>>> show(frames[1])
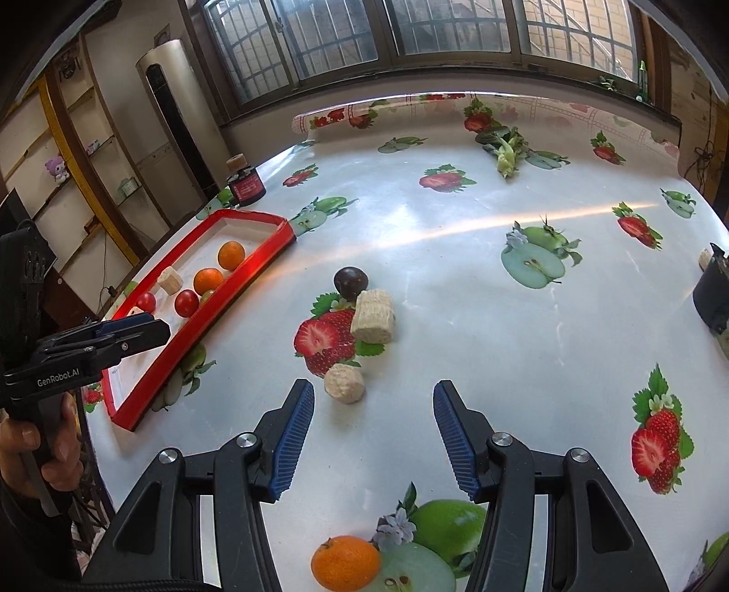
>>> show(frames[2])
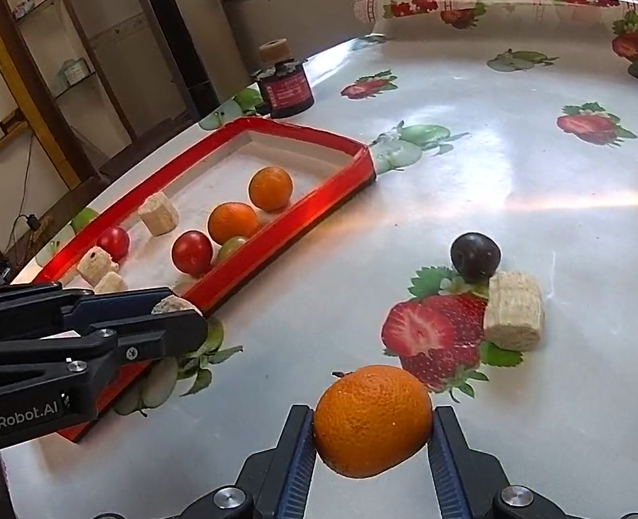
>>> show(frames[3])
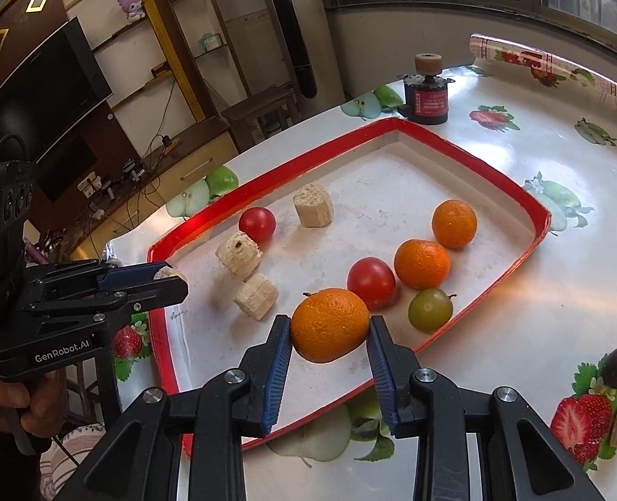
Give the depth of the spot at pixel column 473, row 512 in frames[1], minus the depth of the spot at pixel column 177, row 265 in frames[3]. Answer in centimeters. -14.4 cm
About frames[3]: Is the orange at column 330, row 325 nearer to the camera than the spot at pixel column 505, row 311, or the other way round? the orange at column 330, row 325
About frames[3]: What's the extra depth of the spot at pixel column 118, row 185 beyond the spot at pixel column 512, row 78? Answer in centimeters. 119.5 cm
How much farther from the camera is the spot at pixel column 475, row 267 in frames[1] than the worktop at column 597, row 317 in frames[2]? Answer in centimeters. 4.4 cm
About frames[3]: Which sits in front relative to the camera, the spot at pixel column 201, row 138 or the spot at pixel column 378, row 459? the spot at pixel column 378, row 459
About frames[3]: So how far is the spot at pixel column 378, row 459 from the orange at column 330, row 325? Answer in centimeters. 9.6 cm
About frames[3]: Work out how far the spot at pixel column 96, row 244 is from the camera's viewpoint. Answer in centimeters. 141.0 cm
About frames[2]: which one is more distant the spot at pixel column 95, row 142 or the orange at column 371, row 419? the spot at pixel column 95, row 142
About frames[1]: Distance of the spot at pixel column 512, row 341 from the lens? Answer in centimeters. 17.7 cm
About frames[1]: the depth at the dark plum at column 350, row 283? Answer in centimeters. 21.9 cm
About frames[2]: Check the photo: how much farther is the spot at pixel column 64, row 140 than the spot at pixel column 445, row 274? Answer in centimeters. 152.9 cm
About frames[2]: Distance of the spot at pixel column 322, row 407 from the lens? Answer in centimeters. 10.8 cm
